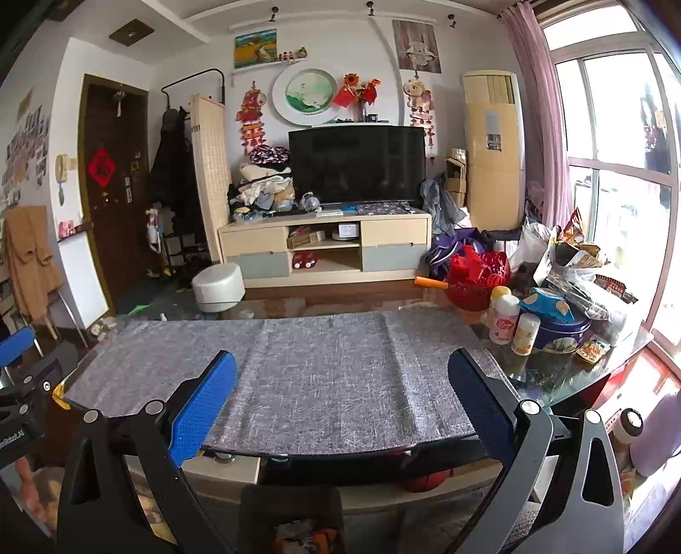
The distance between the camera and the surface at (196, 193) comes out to 6 feet.
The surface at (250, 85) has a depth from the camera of 6 feet.
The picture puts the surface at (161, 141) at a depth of 6 feet.
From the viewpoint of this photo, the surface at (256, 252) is 6 feet away.
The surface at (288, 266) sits 6 feet from the camera.
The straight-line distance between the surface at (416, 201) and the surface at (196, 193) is 6 feet.
